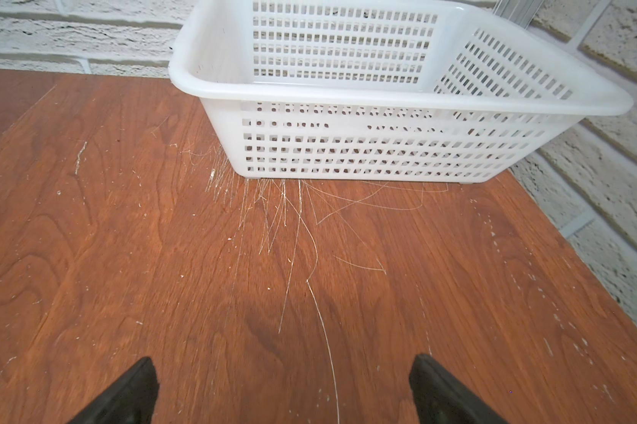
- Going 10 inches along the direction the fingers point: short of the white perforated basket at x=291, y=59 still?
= Yes
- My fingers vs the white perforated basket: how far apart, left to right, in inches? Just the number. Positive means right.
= 0.4
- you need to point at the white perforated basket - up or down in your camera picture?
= up
